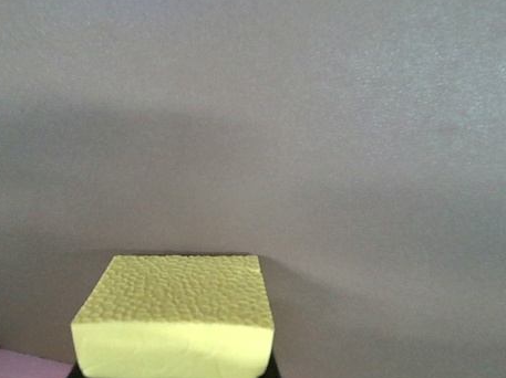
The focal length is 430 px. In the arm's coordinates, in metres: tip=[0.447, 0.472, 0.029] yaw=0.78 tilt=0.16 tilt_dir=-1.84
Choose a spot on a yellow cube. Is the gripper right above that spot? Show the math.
Yellow cube: pixel (175, 359)
Where the gripper would land: (179, 356)
Gap right in the picture ≈ 0.006 m
Gap up in the picture ≈ 0.019 m
Picture right, in the arm's axes = (cos(yaw), sin(yaw)) = (cos(0.78), sin(0.78)) = (0.711, 0.703)
Picture up, in the arm's axes = (-sin(yaw), cos(yaw)) = (-0.703, 0.711)
Move = gap right × picture right + gap up × picture up = 0.006 × (0.711, 0.703) + 0.019 × (-0.703, 0.711) = (-0.009, 0.018) m
New position = tip + move = (0.447, 0.472) + (-0.009, 0.018) = (0.438, 0.490) m
Length of the move = √((-0.009)² + 0.018²) = 0.02012 m
Lined up (within 0.02 m)? 0.02012 ≥ 0.02, so no
